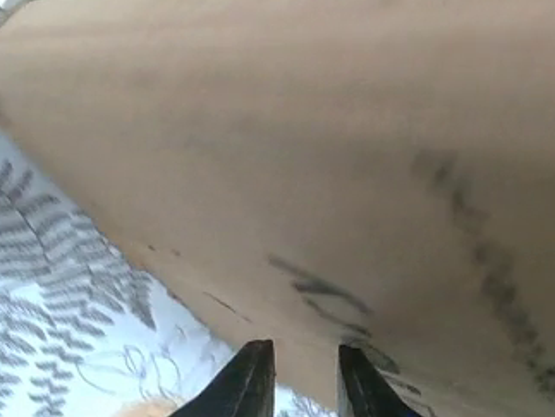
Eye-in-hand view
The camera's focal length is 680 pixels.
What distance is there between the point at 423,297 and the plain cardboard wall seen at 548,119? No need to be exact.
4cm
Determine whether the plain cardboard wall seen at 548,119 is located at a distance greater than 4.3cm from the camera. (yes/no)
yes
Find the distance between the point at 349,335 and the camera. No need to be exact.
14cm
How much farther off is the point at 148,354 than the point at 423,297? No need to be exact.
12cm
